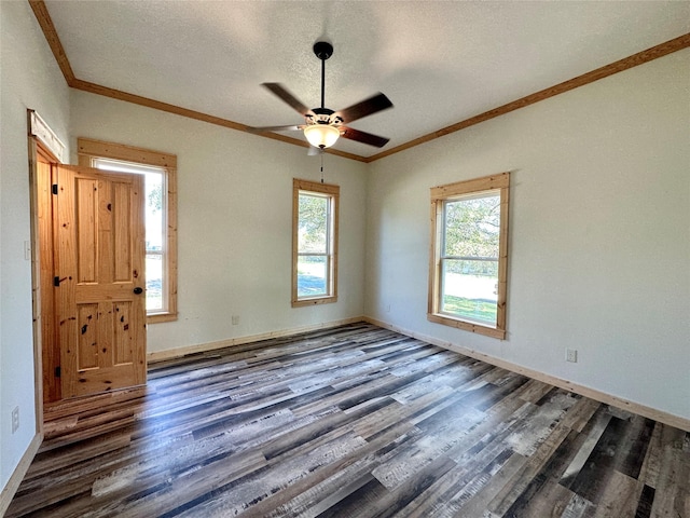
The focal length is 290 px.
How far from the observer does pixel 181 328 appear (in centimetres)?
365

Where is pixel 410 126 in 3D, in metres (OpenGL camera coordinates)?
(0.90, 1.81, -3.95)

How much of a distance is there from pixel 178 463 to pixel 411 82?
12.2ft

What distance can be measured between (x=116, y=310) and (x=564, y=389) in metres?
4.50

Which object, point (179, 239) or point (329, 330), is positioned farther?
point (329, 330)

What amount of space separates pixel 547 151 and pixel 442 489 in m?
3.25

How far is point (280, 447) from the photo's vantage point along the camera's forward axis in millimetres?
2016

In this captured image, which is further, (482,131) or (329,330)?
(329,330)

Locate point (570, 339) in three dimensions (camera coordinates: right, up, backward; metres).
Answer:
(2.28, -0.81, -2.91)

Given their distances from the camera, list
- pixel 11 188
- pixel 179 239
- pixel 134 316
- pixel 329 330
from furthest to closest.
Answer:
pixel 329 330 → pixel 179 239 → pixel 134 316 → pixel 11 188

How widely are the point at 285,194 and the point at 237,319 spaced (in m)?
1.98

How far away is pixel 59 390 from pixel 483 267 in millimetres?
4613

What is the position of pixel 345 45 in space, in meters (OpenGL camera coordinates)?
(0.00, 1.76, -2.38)

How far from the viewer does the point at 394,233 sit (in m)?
4.88

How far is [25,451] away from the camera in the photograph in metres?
1.79

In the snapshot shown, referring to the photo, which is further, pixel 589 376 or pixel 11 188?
pixel 589 376

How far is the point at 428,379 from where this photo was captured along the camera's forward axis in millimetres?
3098

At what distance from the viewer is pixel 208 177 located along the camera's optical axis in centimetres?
377

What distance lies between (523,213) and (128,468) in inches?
161

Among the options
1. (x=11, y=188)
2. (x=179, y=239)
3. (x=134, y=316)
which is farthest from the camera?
(x=179, y=239)

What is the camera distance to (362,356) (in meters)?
3.70

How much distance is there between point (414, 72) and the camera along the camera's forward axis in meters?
2.75

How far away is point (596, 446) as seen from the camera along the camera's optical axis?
6.76 feet
